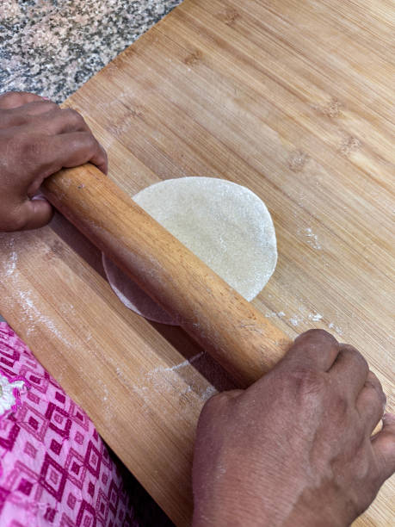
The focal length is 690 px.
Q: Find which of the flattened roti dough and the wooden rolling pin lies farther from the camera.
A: The more distant is the flattened roti dough.
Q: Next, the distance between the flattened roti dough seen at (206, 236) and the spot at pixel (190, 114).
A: About 10.9 centimeters.
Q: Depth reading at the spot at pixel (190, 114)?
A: The depth is 57.6 centimeters.
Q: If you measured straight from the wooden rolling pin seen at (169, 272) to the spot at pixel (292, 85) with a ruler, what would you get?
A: That's roughly 20.8 centimeters.
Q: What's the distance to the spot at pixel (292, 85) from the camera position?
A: About 57.1 centimeters.
